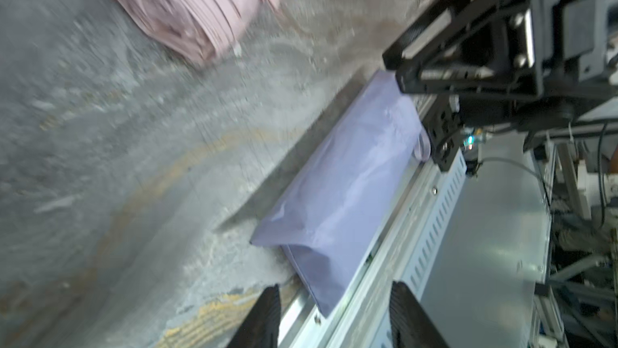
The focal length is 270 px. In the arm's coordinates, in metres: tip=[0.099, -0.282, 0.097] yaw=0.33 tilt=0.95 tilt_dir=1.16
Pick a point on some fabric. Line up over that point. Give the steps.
Fabric: at (324, 218)
Where the gripper would land: (234, 254)
Error right in the image: about 0.035 m
Error up in the image: about 0.020 m
Image right, in the arm's axes = (cos(yaw), sin(yaw)) = (cos(0.33), sin(0.33)) = (0.946, 0.324)
Image up, in the arm's axes = (-sin(yaw), cos(yaw)) = (-0.324, 0.946)
Move = error right * image right + error up * image up = 0.035 * (0.946, 0.324) + 0.020 * (-0.324, 0.946) = (0.027, 0.030) m
Goal = tip + move = (0.099, -0.282) + (0.027, 0.030) = (0.126, -0.252) m
Length of the move = sqrt(0.027^2 + 0.030^2) = 0.040 m
Lined up already (within 0.02 m)? 0.040 >= 0.02, so no
